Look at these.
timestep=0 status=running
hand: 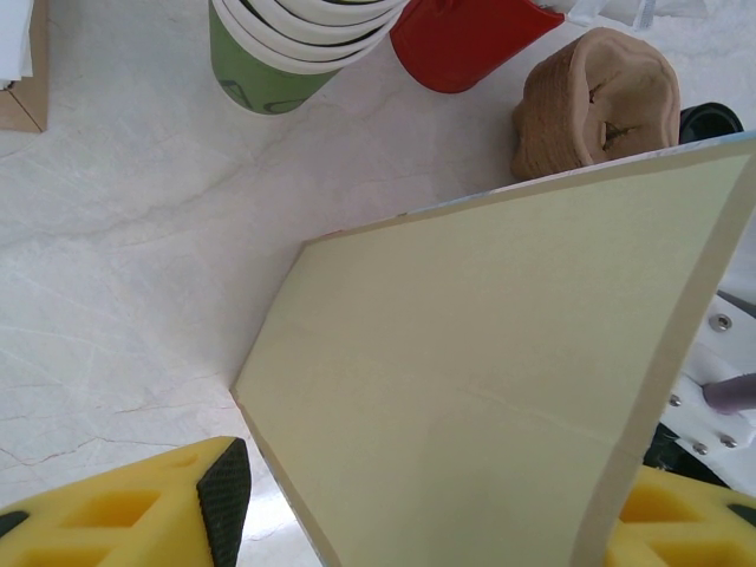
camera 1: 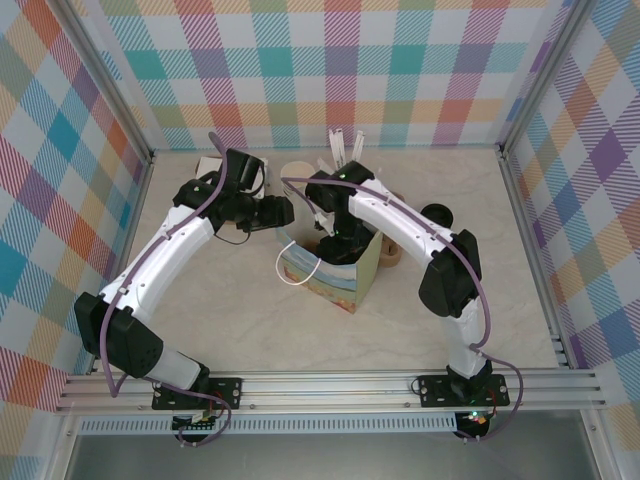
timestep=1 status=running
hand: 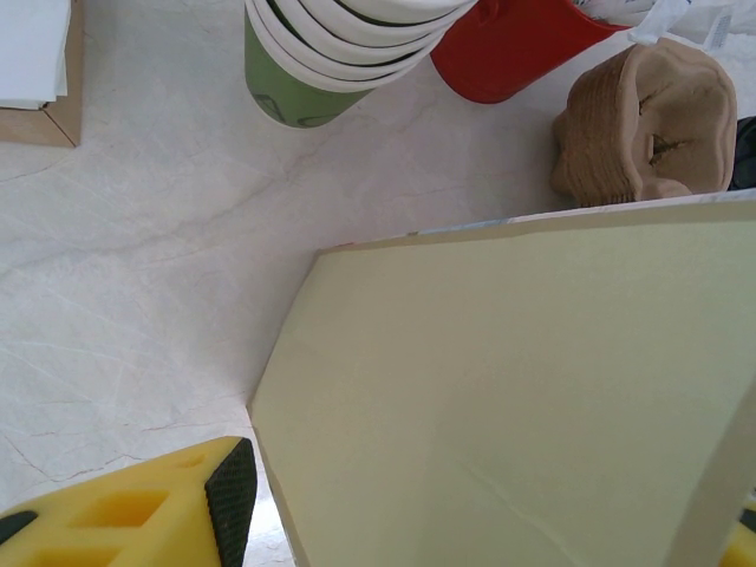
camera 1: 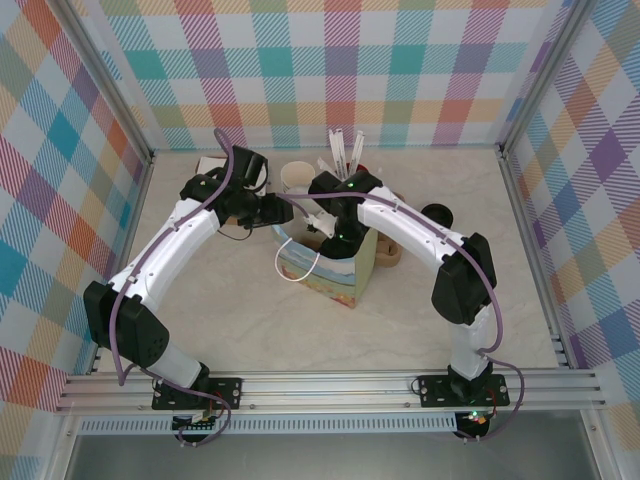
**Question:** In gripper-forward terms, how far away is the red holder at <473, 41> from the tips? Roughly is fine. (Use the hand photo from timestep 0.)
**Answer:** Approx. 10 inches.

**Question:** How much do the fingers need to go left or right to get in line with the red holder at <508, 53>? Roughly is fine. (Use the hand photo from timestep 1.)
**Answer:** 3 inches to the right.

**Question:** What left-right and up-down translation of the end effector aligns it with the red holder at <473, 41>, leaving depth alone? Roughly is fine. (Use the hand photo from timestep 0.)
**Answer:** 3 inches to the right and 3 inches up.

